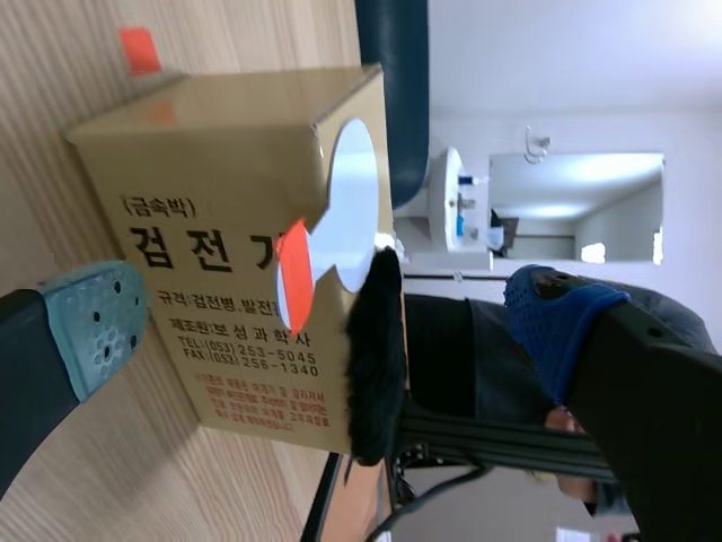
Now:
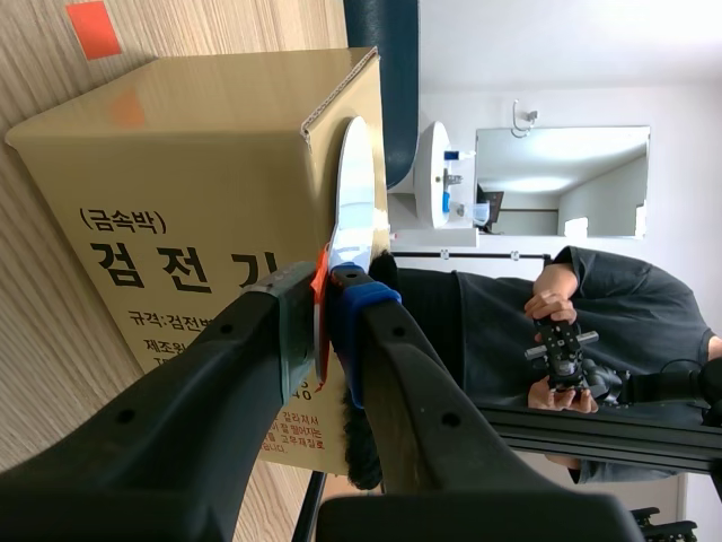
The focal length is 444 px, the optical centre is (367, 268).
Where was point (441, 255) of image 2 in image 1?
[455, 278]
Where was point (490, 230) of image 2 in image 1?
[505, 256]
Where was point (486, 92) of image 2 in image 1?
[500, 119]
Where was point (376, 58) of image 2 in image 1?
[380, 73]
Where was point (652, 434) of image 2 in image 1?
hidden
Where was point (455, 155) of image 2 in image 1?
[469, 180]
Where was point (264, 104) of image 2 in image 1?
[281, 108]
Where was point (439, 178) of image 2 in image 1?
[453, 203]
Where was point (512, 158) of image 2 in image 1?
[527, 184]
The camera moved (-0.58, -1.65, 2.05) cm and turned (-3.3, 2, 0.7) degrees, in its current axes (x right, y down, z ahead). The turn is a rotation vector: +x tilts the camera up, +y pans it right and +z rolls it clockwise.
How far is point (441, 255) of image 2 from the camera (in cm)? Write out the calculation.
Same point in image 1: (455, 278)
Lens distortion: small
Without the rotation = (455, 278) rotated by (3.3, -2, -0.7) degrees = (439, 251)
Shift in y = 251 − 255 = -4 px, too small to triangulate
Depth by eye ≈ 211.6 cm
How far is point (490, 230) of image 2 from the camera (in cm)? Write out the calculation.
Same point in image 1: (505, 256)
Lens distortion: small
Without the rotation = (505, 256) rotated by (3.3, -2, -0.7) degrees = (488, 229)
Shift in x = 488 − 490 = -2 px, too small to triangulate
Depth by eye ≈ 319.6 cm
